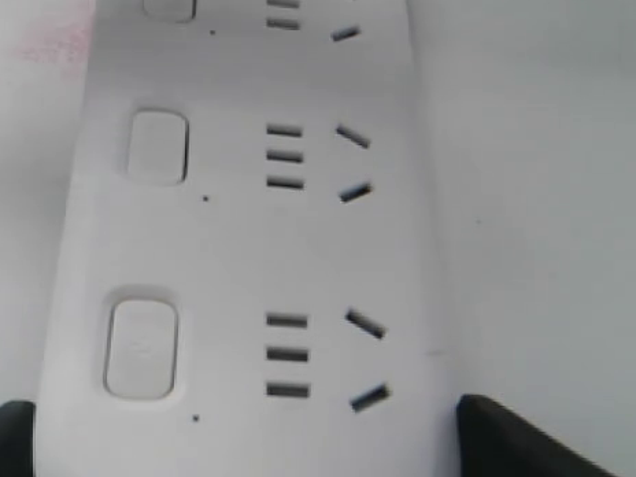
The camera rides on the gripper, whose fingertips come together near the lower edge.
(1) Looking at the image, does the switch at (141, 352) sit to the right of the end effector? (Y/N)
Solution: N
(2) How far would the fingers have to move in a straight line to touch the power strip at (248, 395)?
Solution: 0.024m, roughly.
